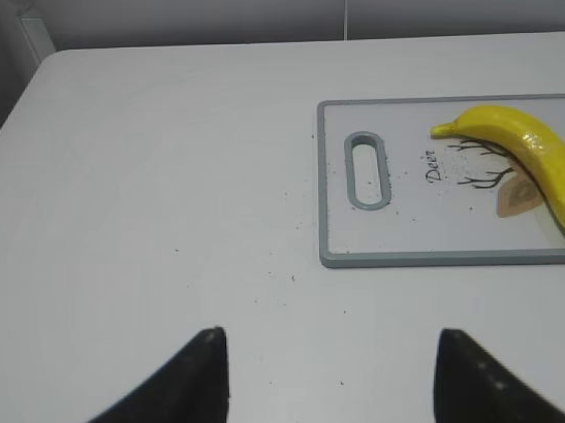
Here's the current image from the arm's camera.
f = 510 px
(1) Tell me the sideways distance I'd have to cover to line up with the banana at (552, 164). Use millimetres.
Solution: Right by 195 millimetres.
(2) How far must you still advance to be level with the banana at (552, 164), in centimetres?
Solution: 33.5 centimetres.
